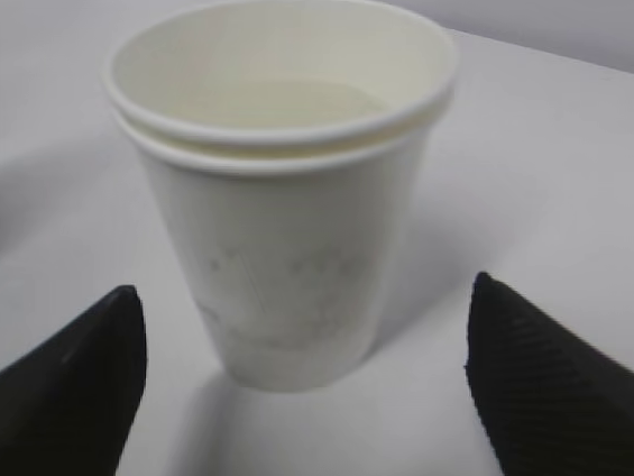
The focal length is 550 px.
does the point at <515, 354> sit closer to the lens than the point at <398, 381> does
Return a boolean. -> True
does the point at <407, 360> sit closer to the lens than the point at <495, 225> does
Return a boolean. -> True
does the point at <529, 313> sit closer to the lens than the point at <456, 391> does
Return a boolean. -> True
